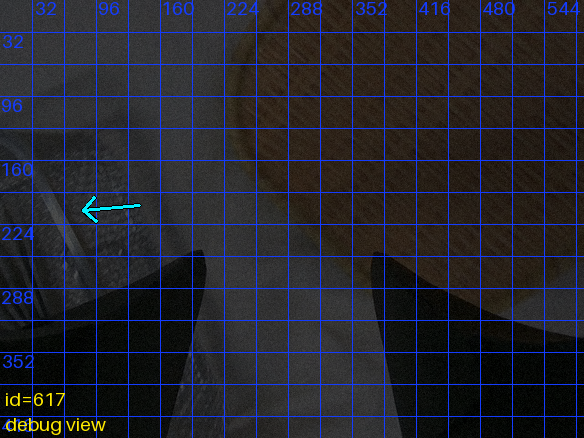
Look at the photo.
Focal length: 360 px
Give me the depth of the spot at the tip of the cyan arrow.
~20.4 cm

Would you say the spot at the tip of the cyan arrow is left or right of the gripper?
Left

